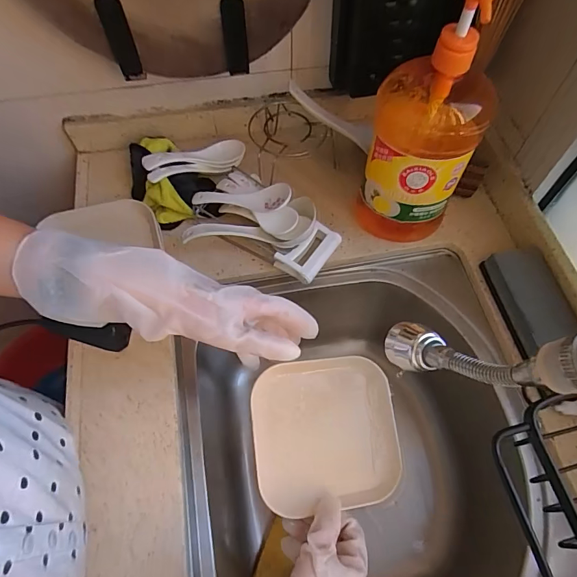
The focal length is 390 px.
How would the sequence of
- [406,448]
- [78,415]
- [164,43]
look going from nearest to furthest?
1. [78,415]
2. [164,43]
3. [406,448]

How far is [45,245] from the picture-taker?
309mm

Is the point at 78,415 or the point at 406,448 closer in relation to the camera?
the point at 78,415

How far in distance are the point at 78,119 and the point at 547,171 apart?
0.63m

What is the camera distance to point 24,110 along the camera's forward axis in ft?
1.85

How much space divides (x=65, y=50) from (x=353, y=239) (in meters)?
0.42

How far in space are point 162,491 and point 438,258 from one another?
1.481 feet

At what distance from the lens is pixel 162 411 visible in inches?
16.47

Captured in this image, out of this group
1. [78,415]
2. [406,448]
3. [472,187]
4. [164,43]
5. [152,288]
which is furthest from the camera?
[406,448]

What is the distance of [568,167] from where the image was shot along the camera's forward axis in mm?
473

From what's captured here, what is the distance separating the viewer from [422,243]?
537mm

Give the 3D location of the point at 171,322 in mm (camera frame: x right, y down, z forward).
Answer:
(-95, 29, 322)

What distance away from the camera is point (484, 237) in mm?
539

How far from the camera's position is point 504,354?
460 mm

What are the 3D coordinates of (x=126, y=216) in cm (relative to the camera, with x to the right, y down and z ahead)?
(-21.1, -9.2, 53.1)

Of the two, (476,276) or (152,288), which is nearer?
(152,288)

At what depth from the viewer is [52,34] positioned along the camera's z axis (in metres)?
0.49

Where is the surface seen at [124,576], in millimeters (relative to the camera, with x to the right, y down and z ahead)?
(-149, 263, 342)

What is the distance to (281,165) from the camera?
2.059 ft

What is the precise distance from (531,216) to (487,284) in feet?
0.34

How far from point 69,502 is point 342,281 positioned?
1.277 ft

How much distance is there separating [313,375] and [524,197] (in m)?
0.37
